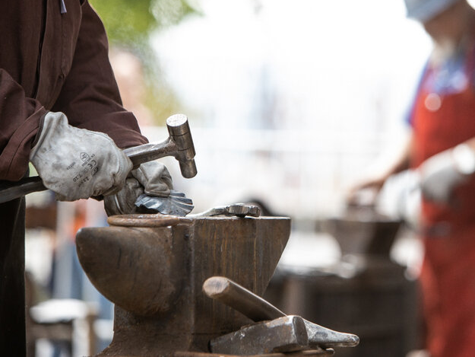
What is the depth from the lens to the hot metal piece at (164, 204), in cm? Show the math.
Edges: (135, 201), (194, 206)
Physical size parallel to the image plane ≈ 12.0 cm
Size in pixels = √((194 − 135)² + (206 − 201)²) = 59 px
Focal length ≈ 2950 px
Distance = focal length × physical size ÷ size in pixels = 2950 × 12.0 ÷ 59 = 600.0 cm
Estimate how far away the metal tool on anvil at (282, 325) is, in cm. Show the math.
Edges: (205, 280), (355, 346)
Physical size parallel to the image plane ≈ 32.6 cm
Size in pixels = √((355 − 205)² + (346 − 280)²) = 164 px
Distance = focal length × physical size ÷ size in pixels = 2950 × 32.6 ÷ 164 = 586.4 cm
